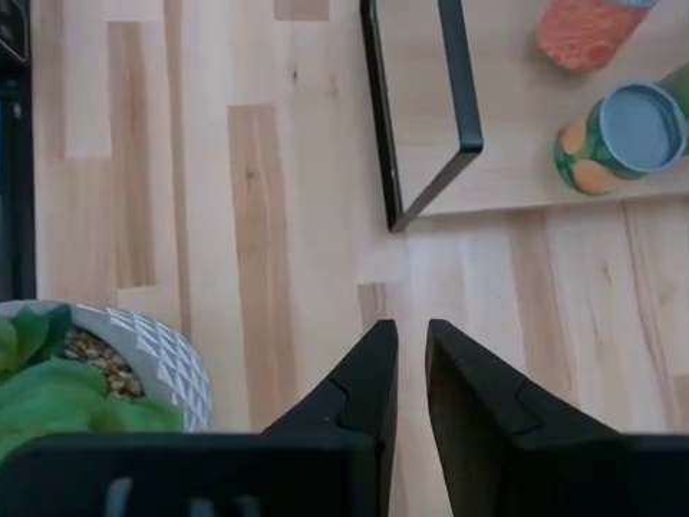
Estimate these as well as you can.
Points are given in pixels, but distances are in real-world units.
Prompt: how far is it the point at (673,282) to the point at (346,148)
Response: 12.1 inches

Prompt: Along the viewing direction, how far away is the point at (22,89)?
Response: 14.1 inches

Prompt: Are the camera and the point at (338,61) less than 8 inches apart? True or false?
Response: false

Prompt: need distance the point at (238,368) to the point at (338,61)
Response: 10.2 inches

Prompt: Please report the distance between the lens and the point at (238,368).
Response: 13.7 inches

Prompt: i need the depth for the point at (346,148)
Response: 15.0 inches

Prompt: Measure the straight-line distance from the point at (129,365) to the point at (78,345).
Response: 1.0 inches

